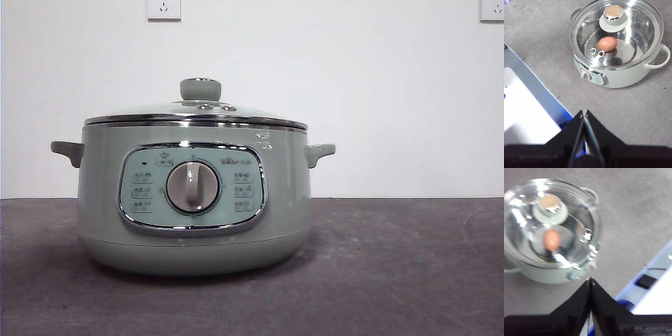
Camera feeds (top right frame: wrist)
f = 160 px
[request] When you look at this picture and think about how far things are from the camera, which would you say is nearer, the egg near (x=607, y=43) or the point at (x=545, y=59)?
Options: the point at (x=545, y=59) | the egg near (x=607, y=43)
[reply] the egg near (x=607, y=43)
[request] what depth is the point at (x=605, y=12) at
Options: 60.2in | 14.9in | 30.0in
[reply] 14.9in
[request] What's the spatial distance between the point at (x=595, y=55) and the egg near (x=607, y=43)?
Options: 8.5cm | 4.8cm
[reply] 4.8cm
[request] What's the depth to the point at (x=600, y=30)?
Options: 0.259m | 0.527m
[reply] 0.527m
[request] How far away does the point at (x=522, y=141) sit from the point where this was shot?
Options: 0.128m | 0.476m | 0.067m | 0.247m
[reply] 0.476m
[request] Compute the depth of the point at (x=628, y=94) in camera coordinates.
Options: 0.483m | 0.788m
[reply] 0.483m
